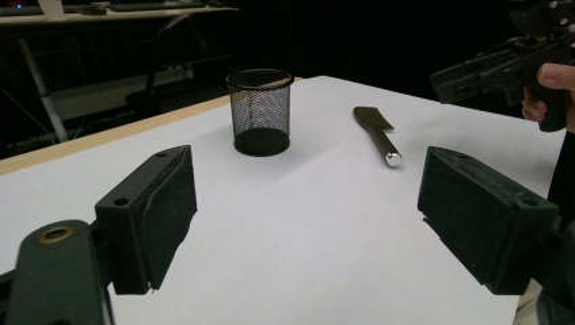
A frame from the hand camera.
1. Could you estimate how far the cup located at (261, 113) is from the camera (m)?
0.376
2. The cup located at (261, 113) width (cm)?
7.5
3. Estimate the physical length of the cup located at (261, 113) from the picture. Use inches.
4.9
